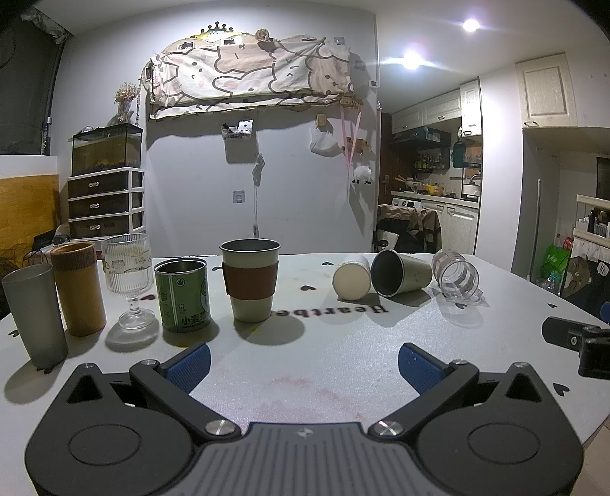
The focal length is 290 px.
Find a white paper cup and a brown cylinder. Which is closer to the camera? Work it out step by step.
White paper cup: pixel (248, 260), depth ≈ 35.6 cm
Brown cylinder: pixel (75, 264), depth ≈ 28.0 cm
Comparison: 28.0 < 35.6
Closer to the camera: brown cylinder
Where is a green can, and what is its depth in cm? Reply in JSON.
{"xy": [181, 277], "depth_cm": 33.2}
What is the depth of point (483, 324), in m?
0.387
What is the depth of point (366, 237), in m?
1.415
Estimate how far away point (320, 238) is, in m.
1.381
